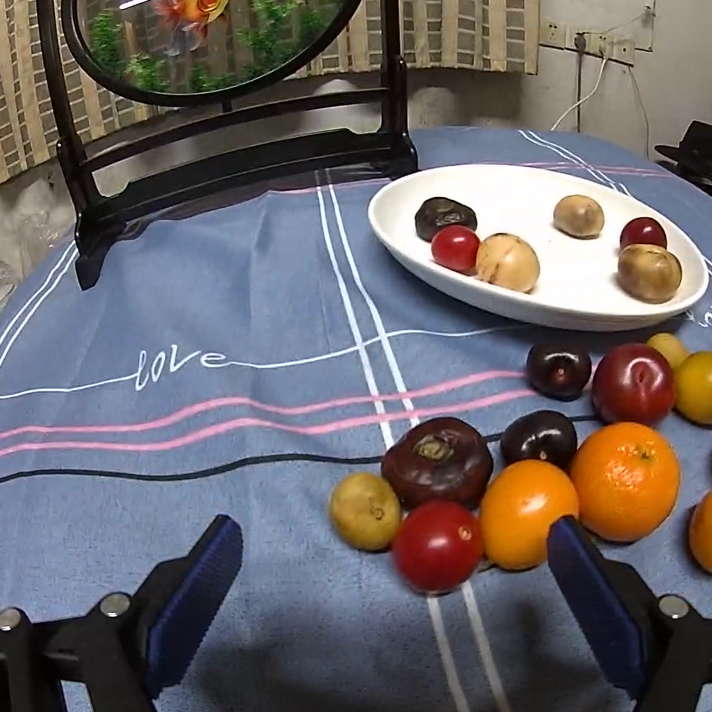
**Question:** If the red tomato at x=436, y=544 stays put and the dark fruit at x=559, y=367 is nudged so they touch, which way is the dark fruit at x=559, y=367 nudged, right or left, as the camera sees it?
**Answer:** Left.

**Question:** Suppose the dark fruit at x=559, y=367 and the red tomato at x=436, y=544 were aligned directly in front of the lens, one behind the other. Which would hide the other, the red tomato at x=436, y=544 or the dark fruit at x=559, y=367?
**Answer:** The red tomato.

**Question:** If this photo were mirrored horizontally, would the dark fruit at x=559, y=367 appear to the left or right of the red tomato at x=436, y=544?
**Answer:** Left.

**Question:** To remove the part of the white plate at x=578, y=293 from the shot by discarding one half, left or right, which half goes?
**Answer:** Right.

